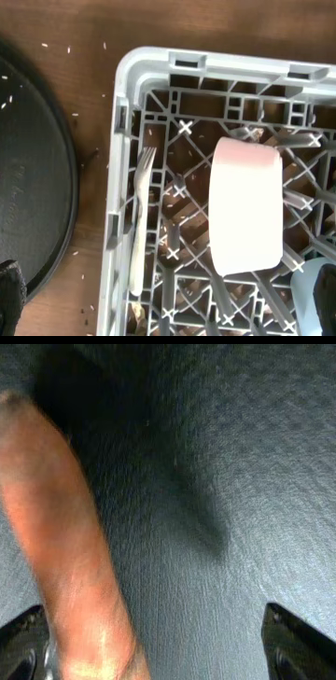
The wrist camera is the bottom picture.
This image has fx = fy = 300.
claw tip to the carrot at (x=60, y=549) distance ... 0.04 m
